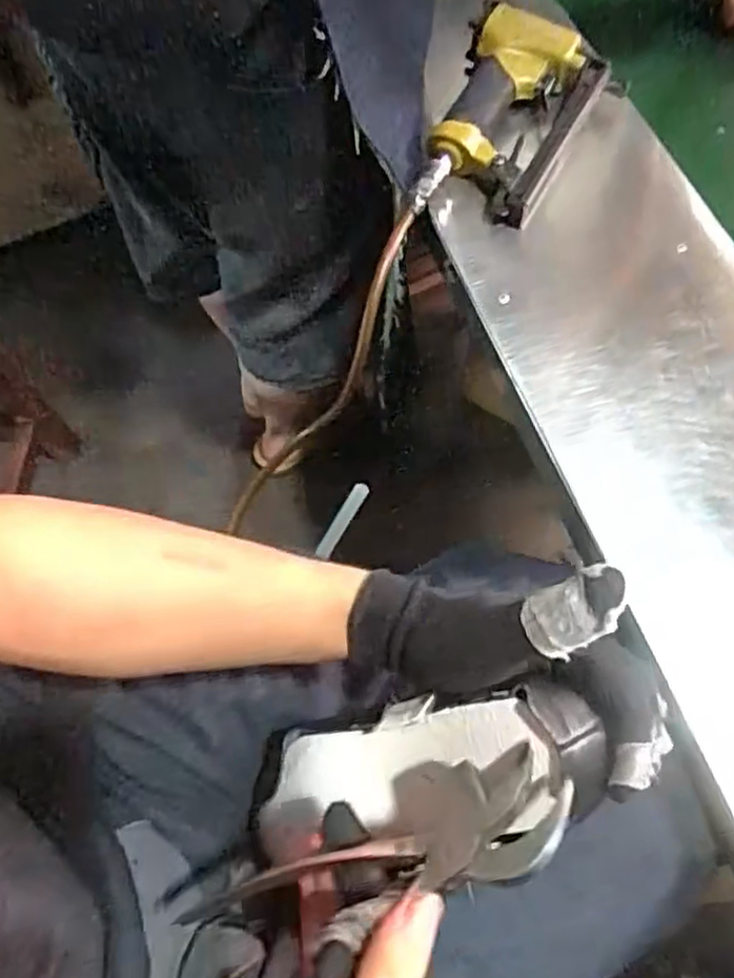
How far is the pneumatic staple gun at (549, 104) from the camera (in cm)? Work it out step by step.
Opposite edges: (540, 16), (437, 186)
Real size ≈ 16.9 cm
Apparent size = √((540 − 437)² + (186 − 16)²) = 199 px
Focal length ≈ 720 px
Distance = focal length × real size / apparent size = 720 × 16.9 / 199 = 61.1 cm
